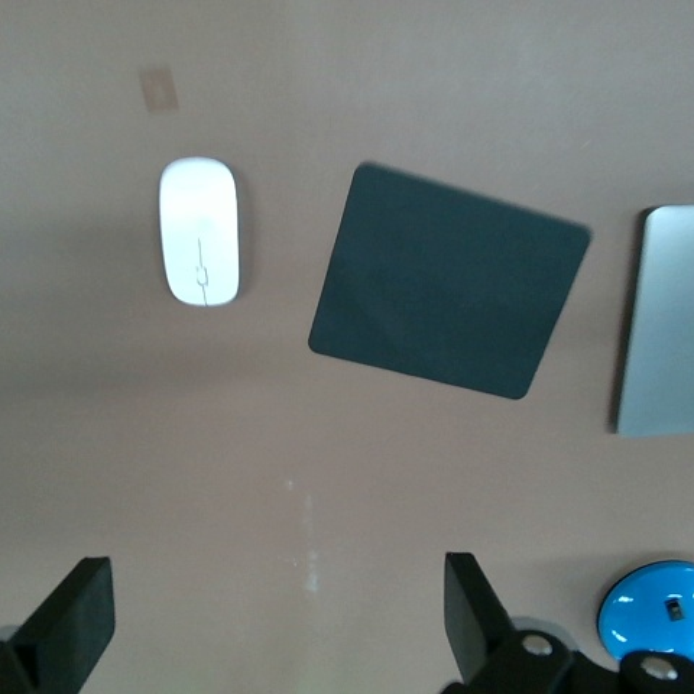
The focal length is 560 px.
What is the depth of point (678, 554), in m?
0.59
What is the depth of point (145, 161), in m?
0.43
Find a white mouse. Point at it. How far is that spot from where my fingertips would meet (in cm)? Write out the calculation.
Where the fingertips would meet: pixel (281, 565), depth ≈ 16.4 cm
White mouse: pixel (198, 203), depth ≈ 42.5 cm
Forward = object depth - fingertip depth = 42.5 - 16.4 = 26.1 cm
Right of the fingertips ≈ -7.9 cm
Down from the fingertips ≈ -17.6 cm
Distance = √(forward² + right² + down²) = √(26.1² + (-7.9)² + (-17.6)²) = 32.5 cm
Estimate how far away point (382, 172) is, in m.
0.44
